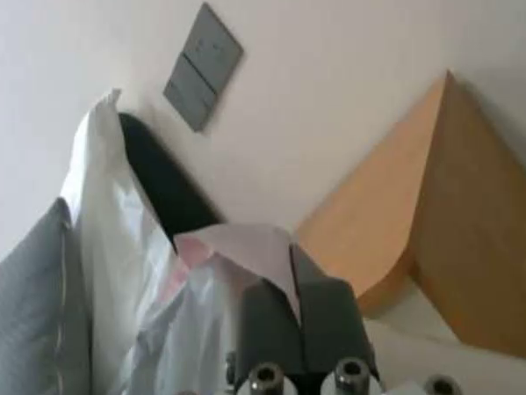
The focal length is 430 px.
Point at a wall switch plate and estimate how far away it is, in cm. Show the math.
Position in the image: (203, 70)
Edge pixels: (179, 57), (228, 79)
Apparent size = √((228 - 179)² + (79 - 57)²) = 54 px
Physical size ≈ 9.6 cm
Distance from the camera = focal length · physical size / apparent size = 430 · 9.6 / 54 = 76.4 cm
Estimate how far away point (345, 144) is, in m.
0.675
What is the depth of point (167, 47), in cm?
74.5
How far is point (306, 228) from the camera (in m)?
0.715
